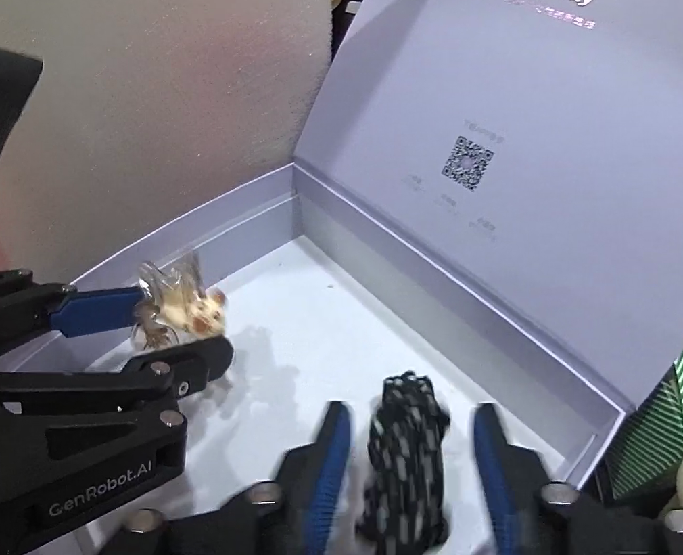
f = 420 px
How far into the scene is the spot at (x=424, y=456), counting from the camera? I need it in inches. Looks like 5.9 in.
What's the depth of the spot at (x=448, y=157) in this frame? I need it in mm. 170 mm, roughly.
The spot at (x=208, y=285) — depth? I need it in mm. 254 mm from the camera.
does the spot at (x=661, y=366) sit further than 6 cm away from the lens yes
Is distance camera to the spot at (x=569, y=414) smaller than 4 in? no
